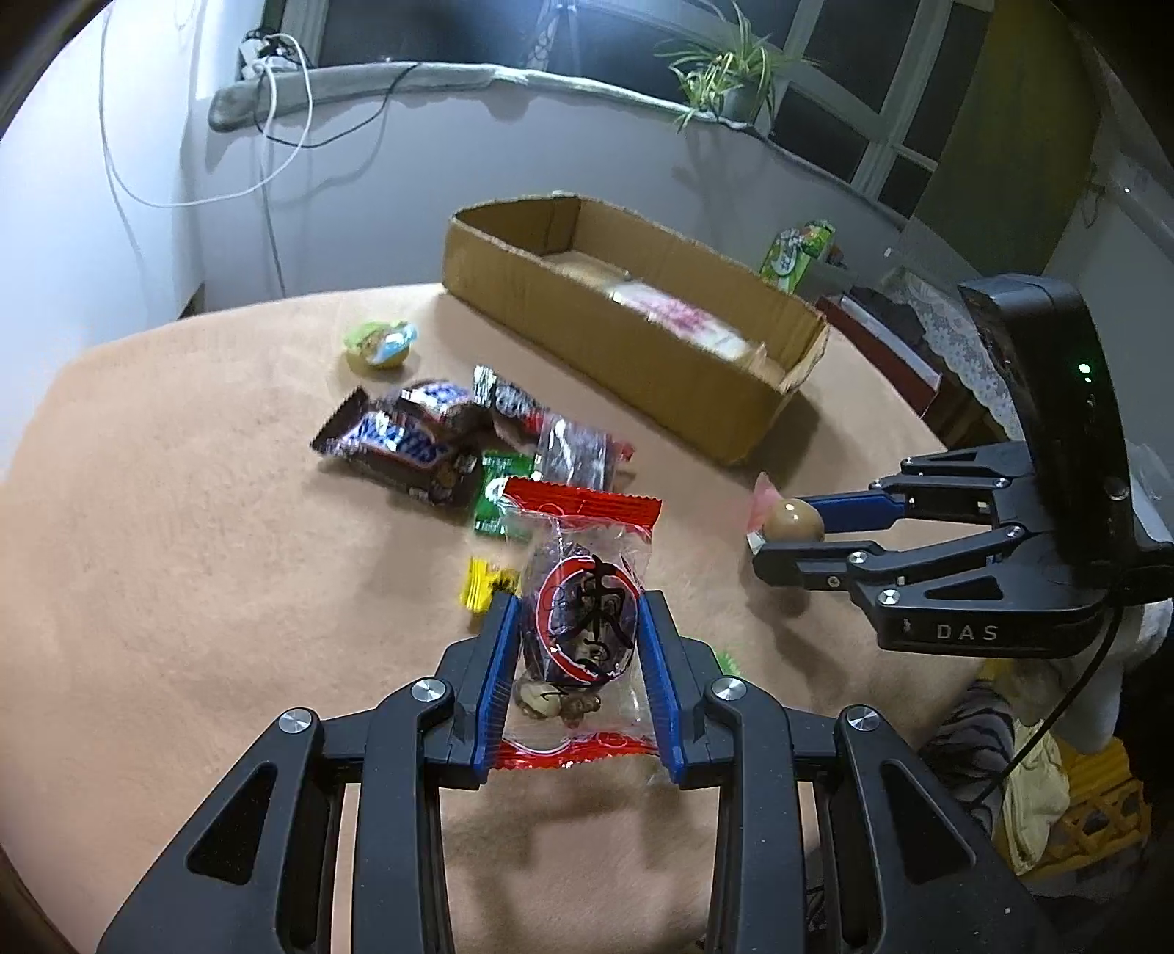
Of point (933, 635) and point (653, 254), point (933, 635) is higher.
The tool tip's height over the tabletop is 4cm.
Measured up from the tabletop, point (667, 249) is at 5cm.
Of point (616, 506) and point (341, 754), point (341, 754) is higher.
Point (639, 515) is 5cm above the tabletop.
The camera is 16cm above the tabletop.
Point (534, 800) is 0cm above the tabletop.
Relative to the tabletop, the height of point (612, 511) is 6cm.
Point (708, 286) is 3cm above the tabletop.
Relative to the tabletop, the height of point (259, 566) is 0cm.
